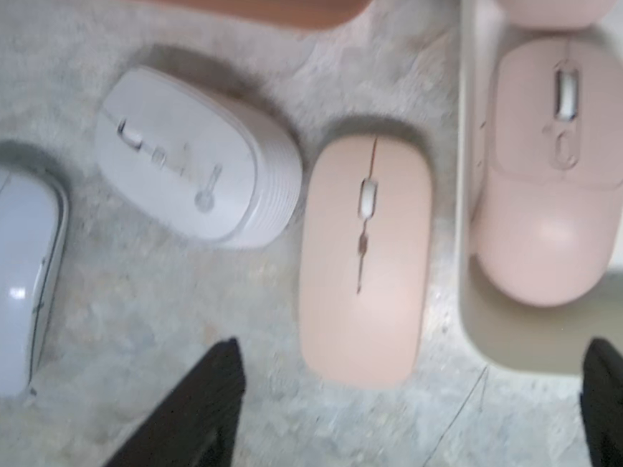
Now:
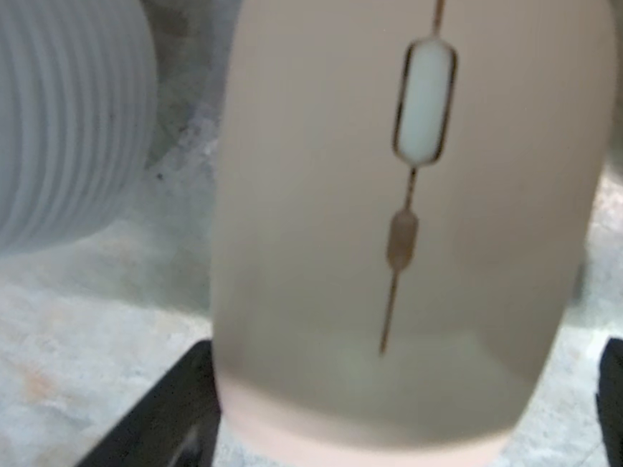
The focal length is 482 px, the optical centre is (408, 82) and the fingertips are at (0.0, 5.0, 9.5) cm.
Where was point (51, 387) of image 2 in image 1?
[215, 333]
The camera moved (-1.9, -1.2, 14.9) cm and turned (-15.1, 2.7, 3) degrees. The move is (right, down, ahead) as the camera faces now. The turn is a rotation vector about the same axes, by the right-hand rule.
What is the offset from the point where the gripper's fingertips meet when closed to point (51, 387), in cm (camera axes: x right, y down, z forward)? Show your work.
Match in image 1: (215, 333)
Lens distortion: small
Corrected for the turn = (215, 333) rotated by (15.1, -2.7, -3) degrees = (217, 200)
Parallax in y = 200 - 387 = -187 px
Pixels from centre = 200 - 82 = 118 px
Depth = (focal length * move down - pixels from centre * move ahead) / parallax = (482 * (-1.2) - 118 * 14.9) / (-187) = (-578.4 - 1758.2) / (-187) = -2336.6 / (-187) = 12.5 cm
Right of the camera ≈ -9.3 cm
Down from the camera ≈ 7.4 cm
From the fingertips = (right, down, depth) - fingertips = (-9.3, 7.4, 12.5) - (0.0, 5.0, 9.5) = (-9.3, 2.4, 3.0) cm
Would the fingertips close on that exact spot? no
